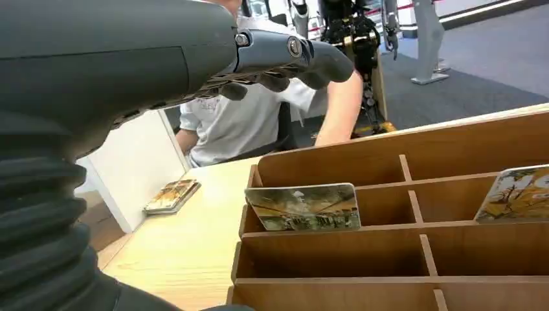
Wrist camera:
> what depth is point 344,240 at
14 cm
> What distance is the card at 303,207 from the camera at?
14 cm
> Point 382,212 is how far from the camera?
16 cm
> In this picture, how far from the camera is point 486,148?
16 cm
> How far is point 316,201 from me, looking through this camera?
13 cm
